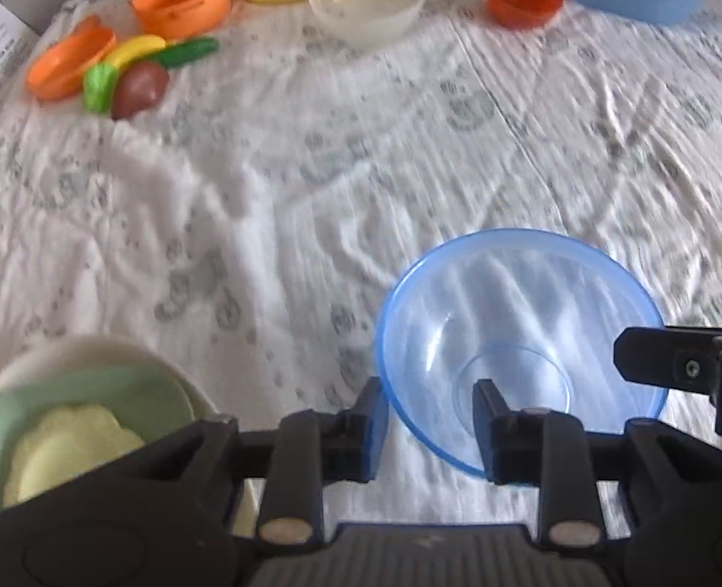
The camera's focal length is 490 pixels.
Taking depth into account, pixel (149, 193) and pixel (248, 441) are 23.3 centimetres apart.
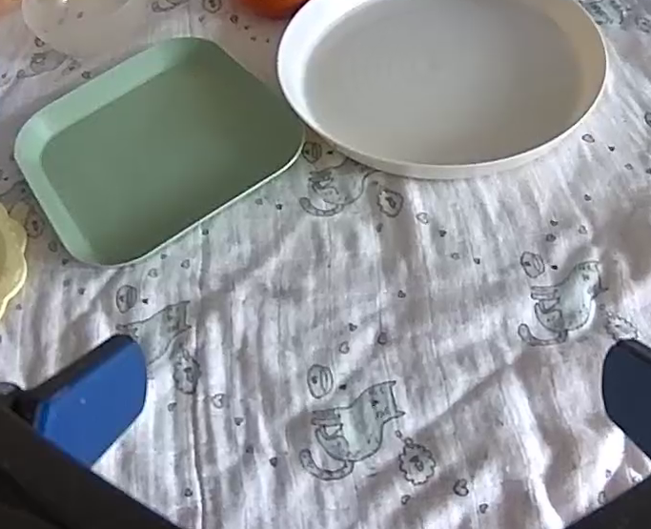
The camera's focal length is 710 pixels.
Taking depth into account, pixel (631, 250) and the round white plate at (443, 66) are 16.1 centimetres apart.
